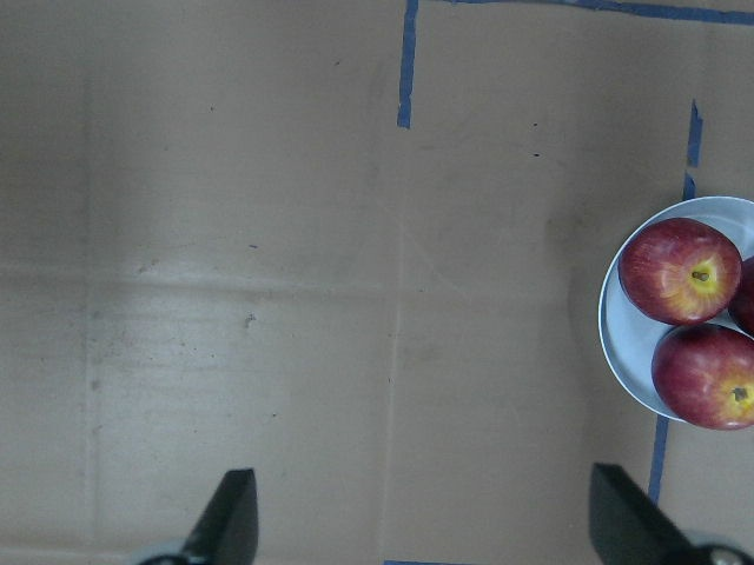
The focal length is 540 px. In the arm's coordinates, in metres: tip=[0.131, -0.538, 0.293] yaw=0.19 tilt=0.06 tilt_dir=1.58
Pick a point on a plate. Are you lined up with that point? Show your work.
Plate: pixel (629, 334)
Where the gripper would land: (392, 339)
Error right in the picture ≈ 0.197 m
Error up in the picture ≈ 0.000 m
Picture right, in the arm's axes = (cos(yaw), sin(yaw)) = (cos(0.19), sin(0.19)) = (0.982, 0.189)
Picture up, in the arm's axes = (-sin(yaw), cos(yaw)) = (-0.189, 0.982)
Move = error right × picture right + error up × picture up = 0.197 × (0.982, 0.189) + 0.000 × (-0.189, 0.982) = (0.193, 0.037) m
New position = tip + move = (0.131, -0.538) + (0.193, 0.037) = (0.324, -0.501) m
Distance to move = √(0.193² + 0.037²) = 0.197 m
Lined up (within 0.02 m)? 0.197 ≥ 0.02, so no
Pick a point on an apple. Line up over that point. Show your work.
Apple: pixel (679, 267)
Where the gripper would land: (392, 339)
Error right in the picture ≈ 0.200 m
Error up in the picture ≈ 0.057 m
Picture right, in the arm's axes = (cos(yaw), sin(yaw)) = (cos(0.19), sin(0.19)) = (0.982, 0.189)
Picture up, in the arm's axes = (-sin(yaw), cos(yaw)) = (-0.189, 0.982)
Move = error right × picture right + error up × picture up = 0.200 × (0.982, 0.189) + 0.057 × (-0.189, 0.982) = (0.186, 0.094) m
New position = tip + move = (0.131, -0.538) + (0.186, 0.094) = (0.317, -0.444) m
Distance to move = √(0.186² + 0.094²) = 0.208 m
Already lined up (within 0.02 m)? 0.208 ≥ 0.02, so no
